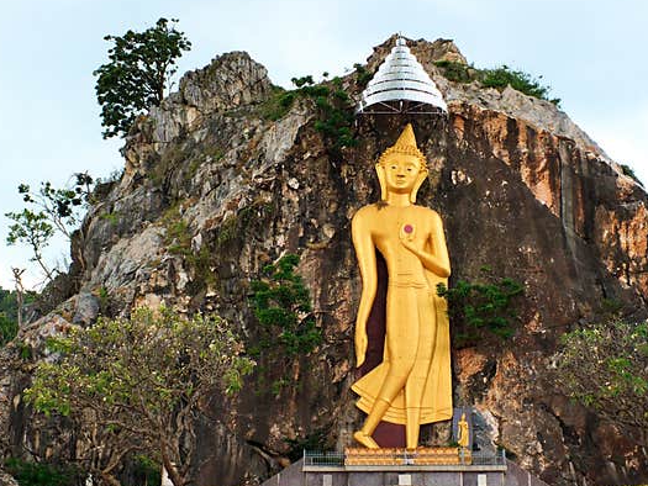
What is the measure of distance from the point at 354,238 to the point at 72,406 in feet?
42.2

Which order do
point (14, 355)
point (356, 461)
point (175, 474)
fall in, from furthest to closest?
1. point (14, 355)
2. point (356, 461)
3. point (175, 474)

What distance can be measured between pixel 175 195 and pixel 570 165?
1753cm

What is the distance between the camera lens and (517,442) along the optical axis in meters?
34.5

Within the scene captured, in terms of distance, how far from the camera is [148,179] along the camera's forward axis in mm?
48051

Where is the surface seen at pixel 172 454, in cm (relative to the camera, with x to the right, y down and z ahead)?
(-471, 656, 3160)

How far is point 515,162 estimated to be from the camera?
127 ft

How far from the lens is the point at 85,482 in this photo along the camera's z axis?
35.9 meters

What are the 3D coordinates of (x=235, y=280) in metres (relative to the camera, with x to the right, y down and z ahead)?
(-3.37, 1.43, 38.77)

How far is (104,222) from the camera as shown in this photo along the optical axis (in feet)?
154

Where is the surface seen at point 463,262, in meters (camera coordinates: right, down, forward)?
(5.17, 0.71, 37.91)

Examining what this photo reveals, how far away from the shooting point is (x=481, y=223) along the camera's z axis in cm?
3834

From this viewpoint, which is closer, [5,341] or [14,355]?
[14,355]

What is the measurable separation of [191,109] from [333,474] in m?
22.2

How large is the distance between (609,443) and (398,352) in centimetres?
772

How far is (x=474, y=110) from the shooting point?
130ft

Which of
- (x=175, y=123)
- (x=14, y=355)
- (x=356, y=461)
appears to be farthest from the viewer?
(x=175, y=123)

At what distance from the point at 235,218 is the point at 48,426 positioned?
34.1 ft

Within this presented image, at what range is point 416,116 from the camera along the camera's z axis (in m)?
39.7

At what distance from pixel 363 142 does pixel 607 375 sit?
1542cm

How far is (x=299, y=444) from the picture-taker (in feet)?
117

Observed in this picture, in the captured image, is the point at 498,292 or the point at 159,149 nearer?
the point at 498,292

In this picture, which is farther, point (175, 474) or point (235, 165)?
point (235, 165)
